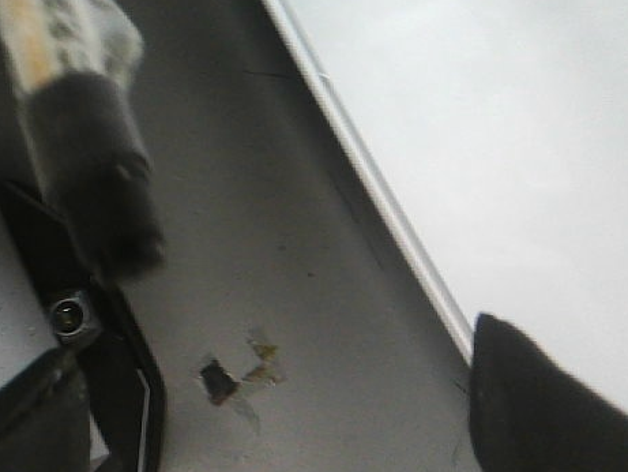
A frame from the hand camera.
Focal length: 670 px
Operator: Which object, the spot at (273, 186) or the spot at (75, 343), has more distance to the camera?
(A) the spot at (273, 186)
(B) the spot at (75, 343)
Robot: A
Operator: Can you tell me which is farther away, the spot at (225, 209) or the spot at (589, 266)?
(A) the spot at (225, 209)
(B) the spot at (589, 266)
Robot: A
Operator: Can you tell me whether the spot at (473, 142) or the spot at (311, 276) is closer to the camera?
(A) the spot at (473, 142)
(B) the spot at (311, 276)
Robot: A
